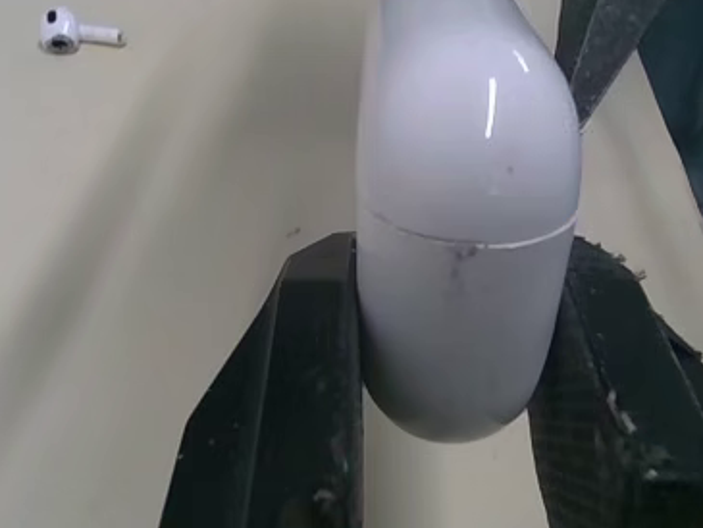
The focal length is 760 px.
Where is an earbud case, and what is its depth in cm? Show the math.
Location: (468, 234)
Edge pixels: (358, 200), (577, 205)
Span in pixels = √((577 − 358)² + (205 − 200)²) = 219 px
Actual span ≈ 2.0 cm
Distance from the camera = focal length × actual span / span in pixels = 760 × 2.0 / 219 = 6.9 cm
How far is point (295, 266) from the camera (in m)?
0.079
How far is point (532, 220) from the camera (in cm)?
6.4
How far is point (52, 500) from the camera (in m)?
0.144
